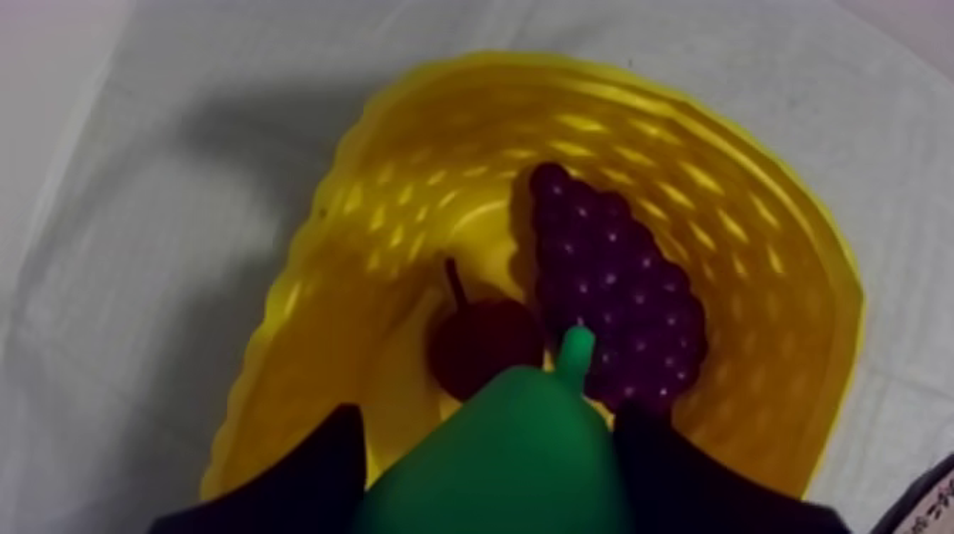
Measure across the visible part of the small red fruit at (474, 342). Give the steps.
Physical size ≈ 4.9 cm
Edge pixels: (444, 389), (504, 298)
Size in the image = √((504 - 444)² + (389 - 298)²) = 109 px
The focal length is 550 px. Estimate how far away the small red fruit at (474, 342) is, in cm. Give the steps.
Distance from the camera = focal length × physical size / size in the image = 550 × 4.9 / 109 = 24.7 cm
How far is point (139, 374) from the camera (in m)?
0.28
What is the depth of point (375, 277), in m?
0.23
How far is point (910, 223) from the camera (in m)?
0.28
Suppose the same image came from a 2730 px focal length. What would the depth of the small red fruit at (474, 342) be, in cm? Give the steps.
Distance from the camera = focal length × physical size / size in the image = 2730 × 4.9 / 109 = 122.7 cm
